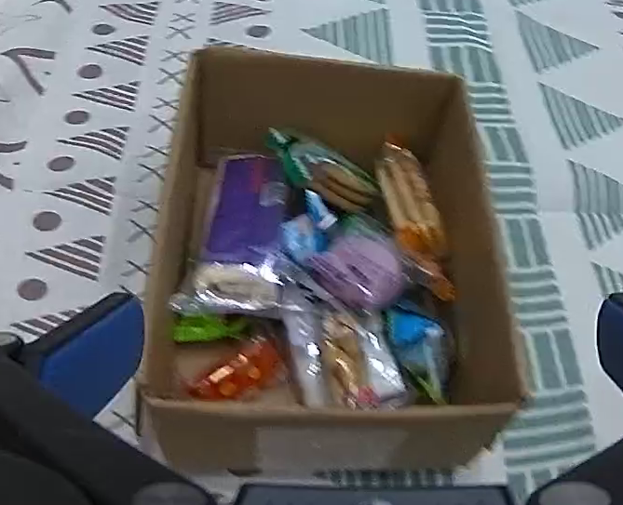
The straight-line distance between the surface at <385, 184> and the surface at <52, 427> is 34 cm.
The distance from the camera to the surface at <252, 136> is 42 cm.
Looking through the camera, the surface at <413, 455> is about 31 cm away.
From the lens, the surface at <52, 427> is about 8 cm away.
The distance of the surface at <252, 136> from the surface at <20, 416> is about 35 cm.
